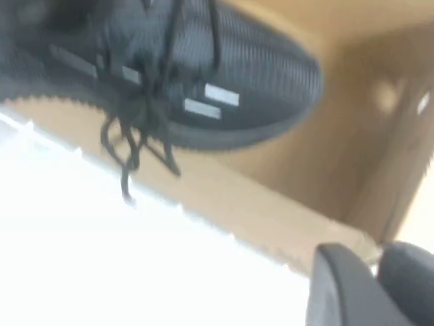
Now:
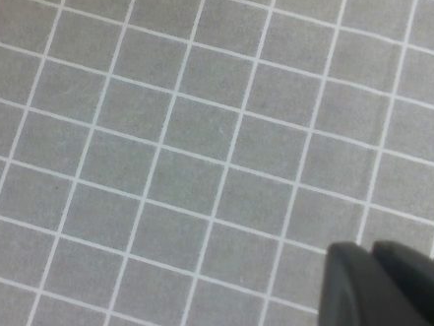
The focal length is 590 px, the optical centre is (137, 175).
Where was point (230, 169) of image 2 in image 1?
out of view
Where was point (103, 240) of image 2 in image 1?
out of view
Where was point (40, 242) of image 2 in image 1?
out of view
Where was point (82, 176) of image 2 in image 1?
out of view
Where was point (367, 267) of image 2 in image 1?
on the gripper
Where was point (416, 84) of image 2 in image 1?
out of view
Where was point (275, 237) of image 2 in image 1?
out of view
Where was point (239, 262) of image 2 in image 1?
out of view
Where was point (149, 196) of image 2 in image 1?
out of view
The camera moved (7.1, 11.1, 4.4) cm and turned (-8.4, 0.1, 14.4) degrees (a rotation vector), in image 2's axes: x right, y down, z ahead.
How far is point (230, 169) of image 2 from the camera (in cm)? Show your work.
In image 1: out of view, so can't triangulate
Depth ≈ 40.6 cm
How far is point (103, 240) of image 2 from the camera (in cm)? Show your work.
In image 1: out of view, so can't triangulate
Depth ≈ 39.8 cm
